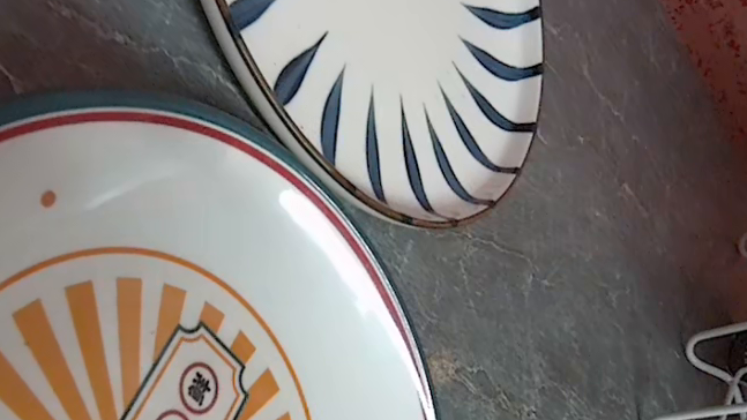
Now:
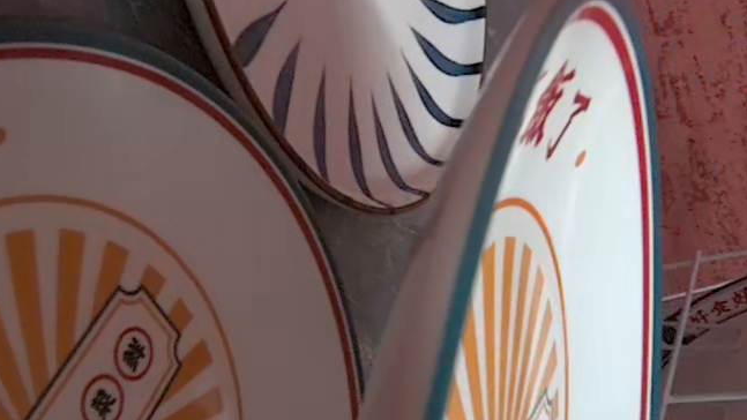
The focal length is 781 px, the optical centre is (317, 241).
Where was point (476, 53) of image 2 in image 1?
[535, 54]
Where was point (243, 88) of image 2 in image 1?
[285, 124]
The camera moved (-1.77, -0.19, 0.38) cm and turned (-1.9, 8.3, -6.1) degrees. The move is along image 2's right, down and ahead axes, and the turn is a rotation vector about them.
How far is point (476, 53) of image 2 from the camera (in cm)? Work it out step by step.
In image 1: (535, 54)
Lens distortion: small, but non-square pixels can throw off triangulation
Estimated depth ≈ 35.8 cm
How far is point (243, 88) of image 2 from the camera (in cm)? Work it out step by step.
In image 1: (285, 124)
Lens distortion: small, but non-square pixels can throw off triangulation
Estimated depth ≈ 22.3 cm
